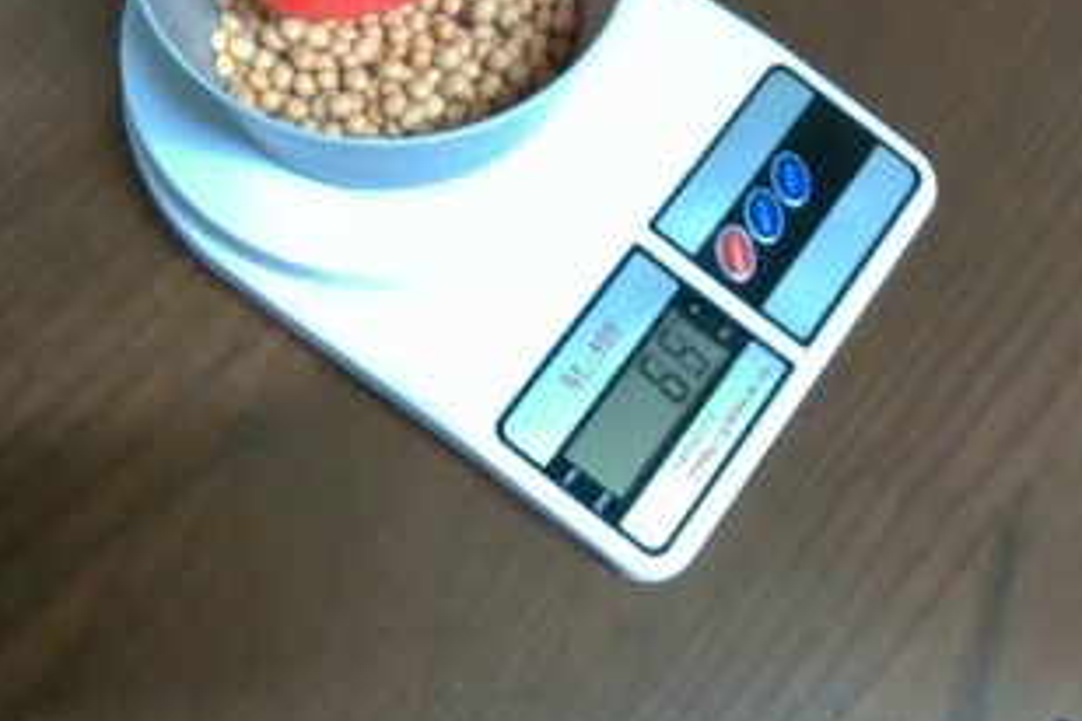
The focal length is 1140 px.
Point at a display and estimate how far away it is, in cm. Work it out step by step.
Position in the image: (667, 383)
Endpoints: (596, 478), (702, 330)
Apparent size = sqrt((702 - 596)**2 + (478 - 330)**2) = 182 px
Physical size ~ 5.1 cm
Depth = focal length * physical size / apparent size = 1140 * 5.1 / 182 = 31.9 cm
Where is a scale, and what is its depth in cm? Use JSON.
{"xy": [597, 299], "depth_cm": 30.9}
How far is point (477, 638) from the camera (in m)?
0.303
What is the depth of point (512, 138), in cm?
27.1
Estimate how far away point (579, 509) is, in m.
0.296
